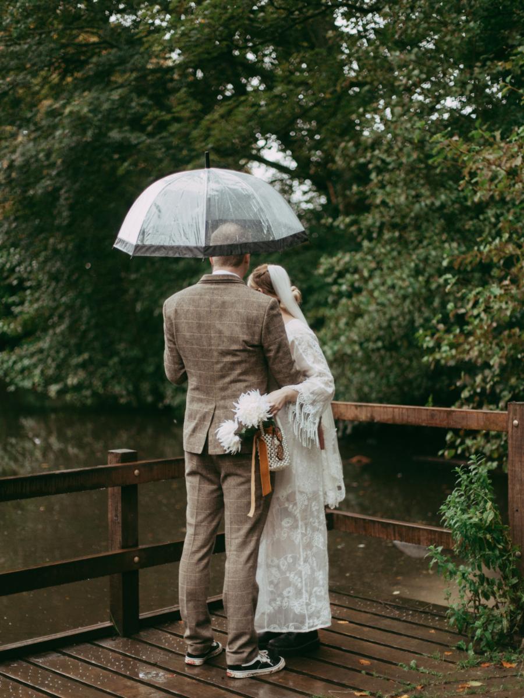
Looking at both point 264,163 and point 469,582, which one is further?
point 264,163

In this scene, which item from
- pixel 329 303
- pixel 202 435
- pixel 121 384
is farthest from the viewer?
pixel 121 384

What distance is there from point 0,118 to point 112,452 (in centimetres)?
1121

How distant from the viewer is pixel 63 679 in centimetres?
372

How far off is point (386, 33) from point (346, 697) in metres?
8.25

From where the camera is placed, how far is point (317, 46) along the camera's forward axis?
498 inches

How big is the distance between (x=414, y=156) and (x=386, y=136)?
1.45ft

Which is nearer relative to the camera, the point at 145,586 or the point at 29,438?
the point at 145,586

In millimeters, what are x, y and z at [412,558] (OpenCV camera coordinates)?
(1390, 1934, 8039)

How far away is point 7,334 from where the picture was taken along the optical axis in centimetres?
1786

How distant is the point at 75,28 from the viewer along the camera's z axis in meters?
13.8

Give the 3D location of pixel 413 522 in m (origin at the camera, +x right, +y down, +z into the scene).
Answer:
(1.62, 1.85, 9.27)

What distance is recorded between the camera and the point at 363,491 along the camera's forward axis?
10.9 meters

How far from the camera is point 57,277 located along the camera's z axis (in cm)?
1634

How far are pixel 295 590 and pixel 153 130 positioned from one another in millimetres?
11137

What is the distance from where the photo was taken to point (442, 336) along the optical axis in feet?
24.3

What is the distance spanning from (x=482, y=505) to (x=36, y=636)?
3265 millimetres

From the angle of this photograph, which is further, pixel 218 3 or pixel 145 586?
pixel 218 3

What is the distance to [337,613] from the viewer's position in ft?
15.1

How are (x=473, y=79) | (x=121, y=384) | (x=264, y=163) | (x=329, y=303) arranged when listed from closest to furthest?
1. (x=473, y=79)
2. (x=329, y=303)
3. (x=264, y=163)
4. (x=121, y=384)

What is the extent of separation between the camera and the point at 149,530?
8.76 metres

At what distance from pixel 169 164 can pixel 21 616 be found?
868cm

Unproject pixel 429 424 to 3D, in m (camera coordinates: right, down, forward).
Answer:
(0.87, 0.39, 4.54)
